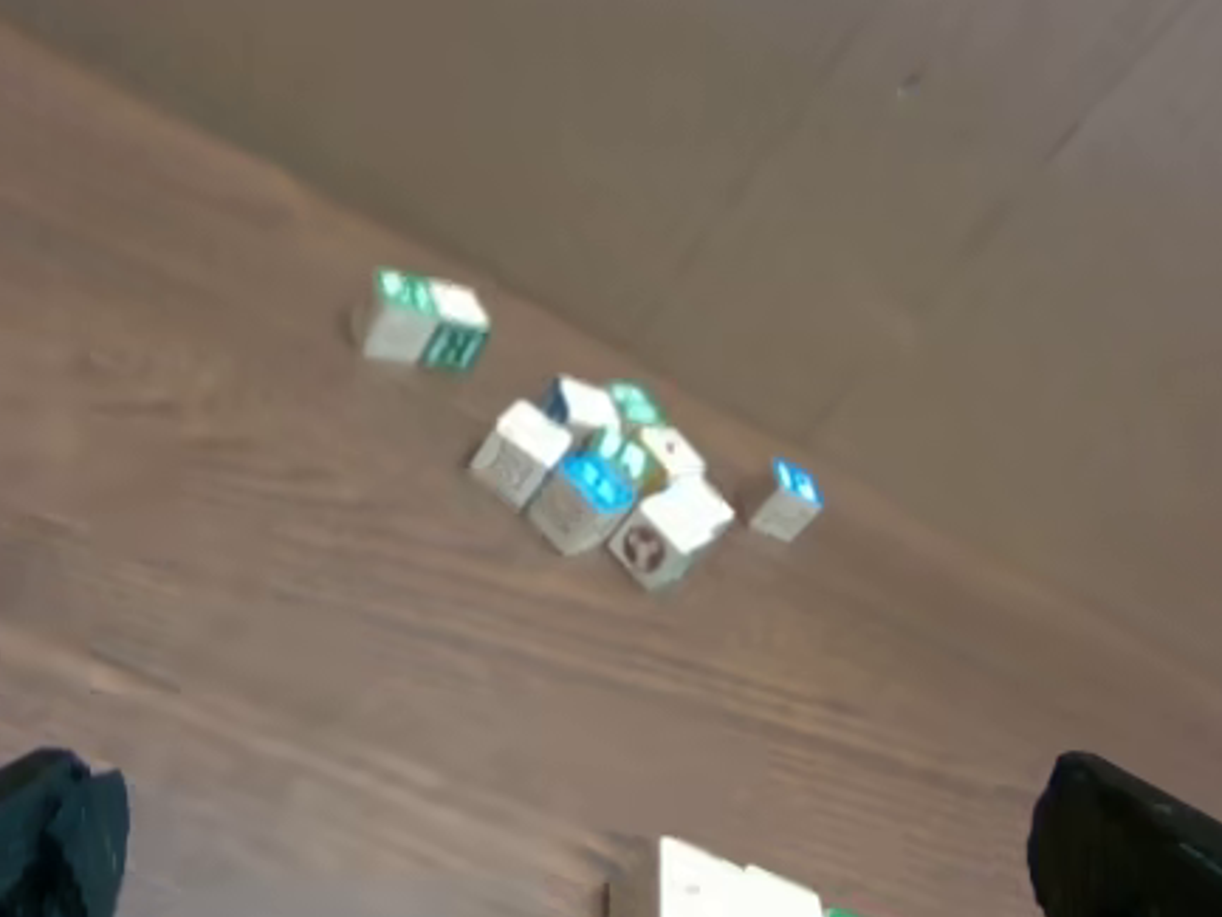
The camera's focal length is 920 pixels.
Would the green-faced cube at (419,325) have to shift right in the image to move horizontally toward the pale cube at (675,523)?
1) no
2) yes
Answer: 2
Which side of the green-faced cube at (419,325) would you tap to send it toward the middle of the picture, left or right?
1) right
2) left
Answer: 2
Of the statements the whitish cube at (675,890) is nearer or the green-faced cube at (419,325) is nearer, regarding closeness to the lens, which one holds?
1) the green-faced cube is nearer
2) the whitish cube is nearer
Answer: 2
Does the letter cube at (526,447) fail to be nearer the camera than the whitish cube at (675,890)?
1) yes
2) no
Answer: 1
If y coordinates were measured upward from the bottom edge of the photo, which of the green-faced cube at (419,325) or the pale cube at (675,523) would have the larger y?
1) the green-faced cube
2) the pale cube
Answer: 1
